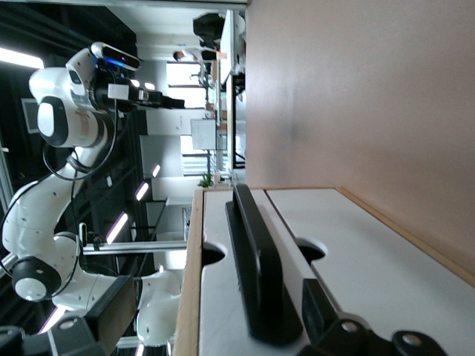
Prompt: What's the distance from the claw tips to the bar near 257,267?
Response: 24mm from the fingertips.

